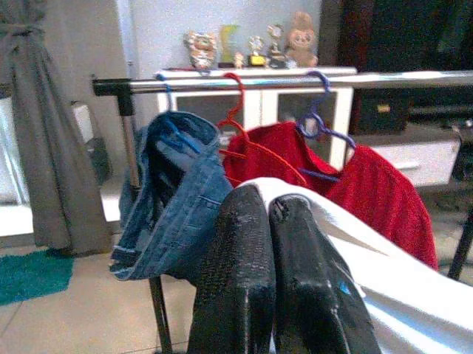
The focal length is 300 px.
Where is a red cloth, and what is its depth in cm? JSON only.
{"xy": [372, 189], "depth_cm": 44.0}
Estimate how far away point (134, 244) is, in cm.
45.3
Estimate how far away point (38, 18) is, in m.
1.103
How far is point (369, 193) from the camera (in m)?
0.444
